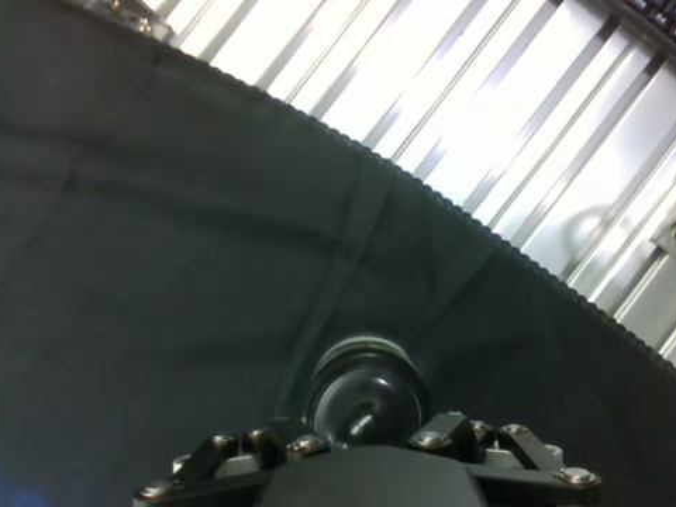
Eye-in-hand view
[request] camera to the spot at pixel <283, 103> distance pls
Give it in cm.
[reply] about 41.4 cm
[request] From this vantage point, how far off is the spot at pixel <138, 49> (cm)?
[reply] about 41.5 cm
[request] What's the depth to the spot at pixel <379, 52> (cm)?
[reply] about 41.8 cm
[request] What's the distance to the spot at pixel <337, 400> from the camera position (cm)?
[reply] about 28.5 cm
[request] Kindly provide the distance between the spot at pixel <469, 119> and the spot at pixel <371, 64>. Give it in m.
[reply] about 0.075 m
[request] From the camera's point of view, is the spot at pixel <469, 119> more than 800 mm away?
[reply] no
